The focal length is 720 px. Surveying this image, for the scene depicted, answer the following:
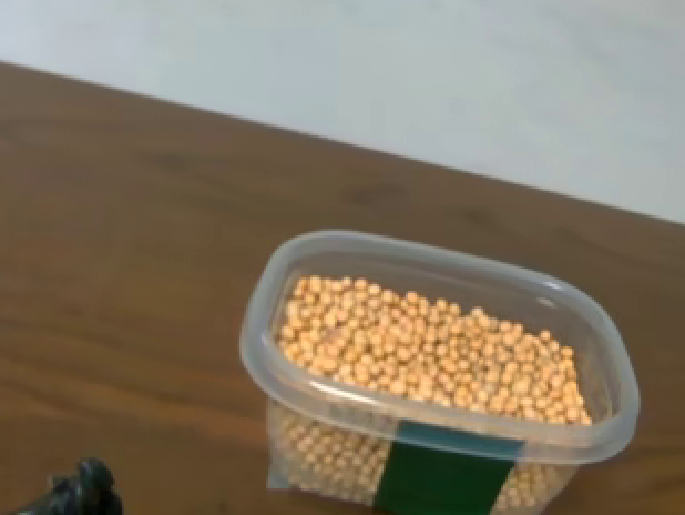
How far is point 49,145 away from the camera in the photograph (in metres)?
0.535

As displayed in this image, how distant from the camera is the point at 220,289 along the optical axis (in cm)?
41.8

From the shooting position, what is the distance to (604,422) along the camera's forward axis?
256 millimetres

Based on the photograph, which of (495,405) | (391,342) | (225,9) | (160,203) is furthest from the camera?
(225,9)

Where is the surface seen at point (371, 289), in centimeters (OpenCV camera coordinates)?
(1.5, 1.5, 33.2)

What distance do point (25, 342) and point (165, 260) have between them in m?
0.094

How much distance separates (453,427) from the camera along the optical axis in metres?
0.248

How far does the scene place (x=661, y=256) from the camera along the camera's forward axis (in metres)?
0.553

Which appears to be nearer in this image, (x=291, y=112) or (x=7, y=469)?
(x=7, y=469)

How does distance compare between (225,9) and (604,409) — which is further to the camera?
(225,9)

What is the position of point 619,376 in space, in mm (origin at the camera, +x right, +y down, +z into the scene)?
(117, 50, 288)

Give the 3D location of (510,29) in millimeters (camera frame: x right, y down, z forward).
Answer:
(134, -180, 559)

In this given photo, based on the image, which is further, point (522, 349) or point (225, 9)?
point (225, 9)

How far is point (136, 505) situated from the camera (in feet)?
0.951

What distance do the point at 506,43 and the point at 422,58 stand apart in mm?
68

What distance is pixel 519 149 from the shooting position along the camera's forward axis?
608 millimetres

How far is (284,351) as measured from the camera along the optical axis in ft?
0.933

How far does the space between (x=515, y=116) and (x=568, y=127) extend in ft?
0.156

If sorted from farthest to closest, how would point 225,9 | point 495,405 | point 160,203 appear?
point 225,9 > point 160,203 > point 495,405

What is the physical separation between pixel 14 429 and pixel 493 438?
196 mm

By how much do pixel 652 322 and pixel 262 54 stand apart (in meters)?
0.359

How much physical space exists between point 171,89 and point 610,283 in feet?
1.229

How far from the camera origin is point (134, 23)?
58.3 centimetres
